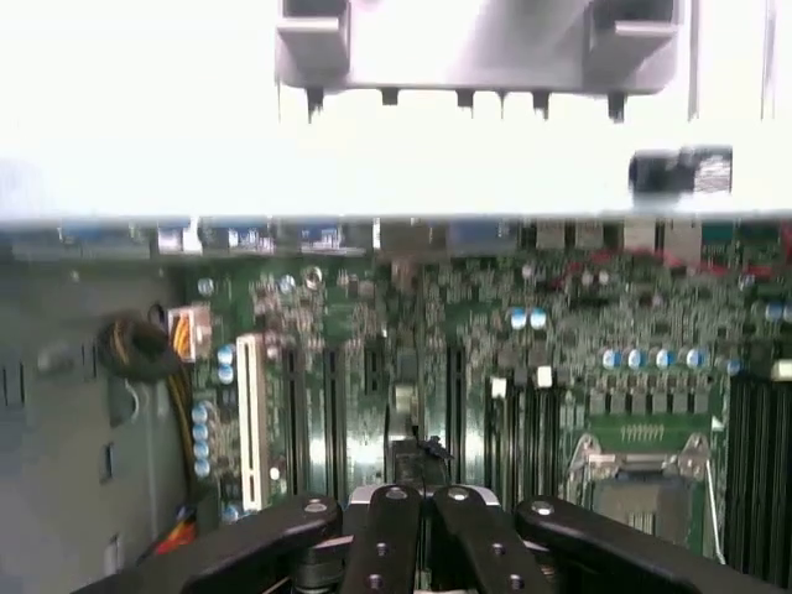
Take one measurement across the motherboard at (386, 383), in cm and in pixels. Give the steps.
Actual span: about 27.5 cm
Endpoints: (194, 380), (734, 390)
Apparent span = sqrt((734 - 194)^2 + (390 - 380)^2) = 540 px
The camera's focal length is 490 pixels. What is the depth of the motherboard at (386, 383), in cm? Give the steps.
Distance = focal length * actual span / apparent span = 490 * 27.5 / 540 = 25.0 cm
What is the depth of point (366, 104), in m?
0.259
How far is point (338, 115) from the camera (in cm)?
26.0
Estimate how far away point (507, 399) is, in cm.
24.4
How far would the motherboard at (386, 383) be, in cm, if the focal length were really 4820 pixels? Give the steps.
Distance = focal length * actual span / apparent span = 4820 * 27.5 / 540 = 245.5 cm
